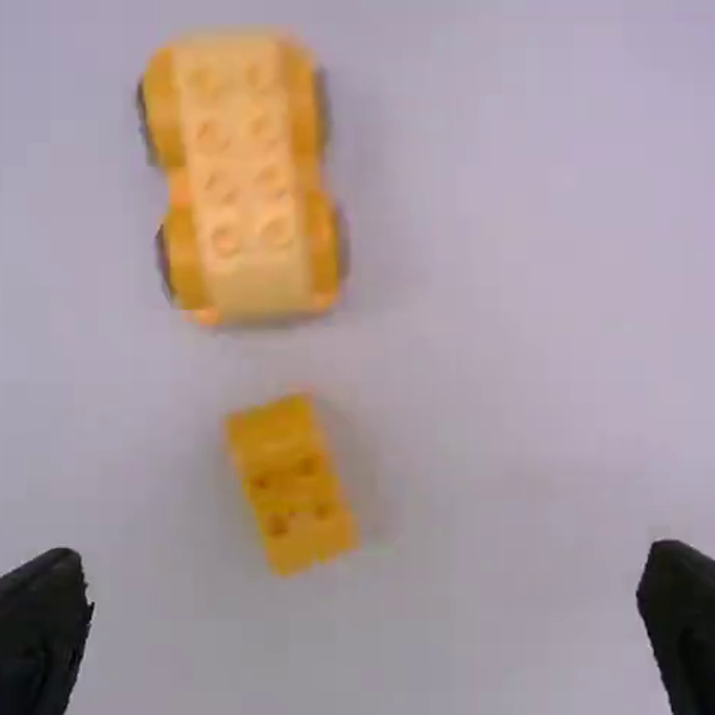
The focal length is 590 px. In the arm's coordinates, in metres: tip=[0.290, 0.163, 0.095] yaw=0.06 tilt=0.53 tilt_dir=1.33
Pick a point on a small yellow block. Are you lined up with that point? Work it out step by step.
Small yellow block: pixel (289, 484)
Where the gripper would land: (314, 481)
Error right in the picture ≈ -0.009 m
Error up in the picture ≈ -0.001 m
Picture right, in the arm's axes = (cos(yaw), sin(yaw)) = (cos(0.06), sin(0.06)) = (0.998, 0.060)
Picture up, in the arm's axes = (-sin(yaw), cos(yaw)) = (-0.060, 0.998)
Move = error right × picture right + error up × picture up = -0.009 × (0.998, 0.060) + (-0.001) × (-0.060, 0.998) = (-0.009, -0.002) m
Target = tip + move = (0.290, 0.163) + (-0.009, -0.002) = (0.281, 0.161) m
Length of the move = √((-0.009)² + (-0.002)²) = 0.009 m
Lined up (within 0.02 m)? 0.009 < 0.02, so yes
